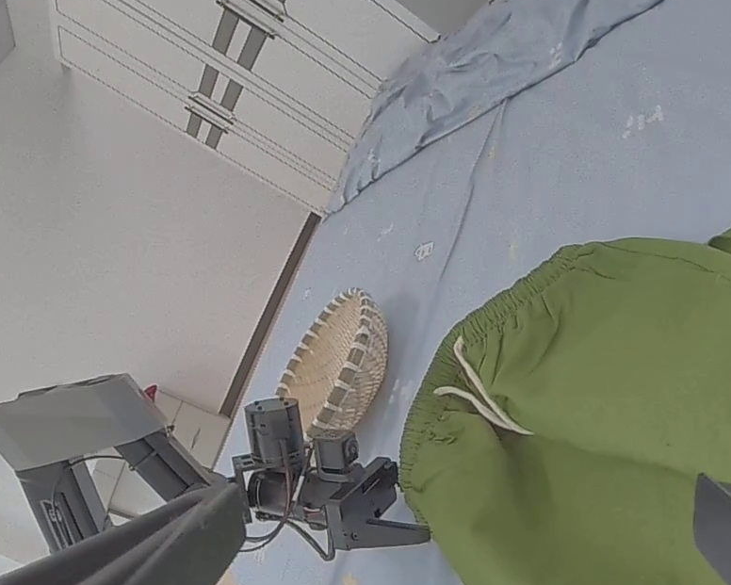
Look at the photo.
**Does point <333, 93> or point <372, 40> sit farther from the camera?
[A] point <333, 93> [B] point <372, 40>**
[A]

**Tell me the distance between the camera and point <281, 29>.
[A] 720.9 centimetres [B] 156.9 centimetres [C] 336.3 centimetres**
[B]

**What's nearer the camera in this picture, point <366, 251> or point <683, 67>?
[A] point <366, 251> [B] point <683, 67>**
[B]

**Camera-to-point <642, 262> range?
[A] 32.1 centimetres [B] 54.5 centimetres**
[A]

**Give me the direct distance from point <281, 29> to point <683, 67>.
[A] 148.9 centimetres [B] 473.8 centimetres [C] 265.7 centimetres [D] 845.2 centimetres**
[A]

